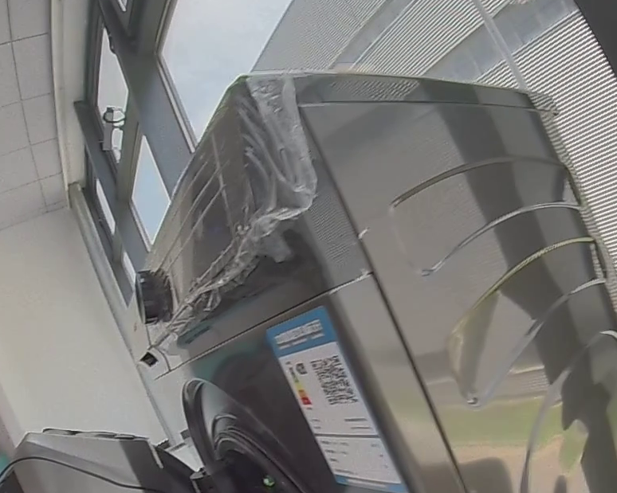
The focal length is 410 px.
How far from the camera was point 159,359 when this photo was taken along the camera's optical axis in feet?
1.782

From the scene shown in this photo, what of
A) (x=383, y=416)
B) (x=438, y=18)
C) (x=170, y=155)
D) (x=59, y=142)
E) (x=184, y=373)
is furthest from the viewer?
(x=59, y=142)

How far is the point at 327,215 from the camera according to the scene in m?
0.213

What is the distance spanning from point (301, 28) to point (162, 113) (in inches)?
37.58

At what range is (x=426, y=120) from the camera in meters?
0.284

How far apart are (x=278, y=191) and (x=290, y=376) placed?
0.376ft

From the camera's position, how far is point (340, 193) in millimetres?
221

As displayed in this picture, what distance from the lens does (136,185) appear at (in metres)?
2.957

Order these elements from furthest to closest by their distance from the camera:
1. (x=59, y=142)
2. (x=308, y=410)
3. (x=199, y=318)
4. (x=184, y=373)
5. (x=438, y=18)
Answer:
(x=59, y=142), (x=438, y=18), (x=184, y=373), (x=199, y=318), (x=308, y=410)

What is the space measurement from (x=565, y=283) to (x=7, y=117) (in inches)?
148.98

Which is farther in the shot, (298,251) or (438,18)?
(438,18)

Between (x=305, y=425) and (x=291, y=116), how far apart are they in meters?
0.189

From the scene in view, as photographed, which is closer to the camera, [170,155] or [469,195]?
[469,195]

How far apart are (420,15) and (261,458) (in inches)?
31.11

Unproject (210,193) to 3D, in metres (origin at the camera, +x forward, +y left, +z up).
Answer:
(0.259, 0.060, 0.034)

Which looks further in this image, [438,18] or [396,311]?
[438,18]

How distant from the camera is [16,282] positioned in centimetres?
400.8

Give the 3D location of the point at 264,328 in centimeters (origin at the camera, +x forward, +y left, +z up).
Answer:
(25.7, 2.8, -5.1)

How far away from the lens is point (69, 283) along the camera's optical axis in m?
4.273

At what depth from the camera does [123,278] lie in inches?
167.03

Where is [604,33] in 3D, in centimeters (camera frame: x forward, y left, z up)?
(37.1, -30.5, 25.0)

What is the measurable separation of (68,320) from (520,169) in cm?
476.0

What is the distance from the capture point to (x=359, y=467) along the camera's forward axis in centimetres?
21.7
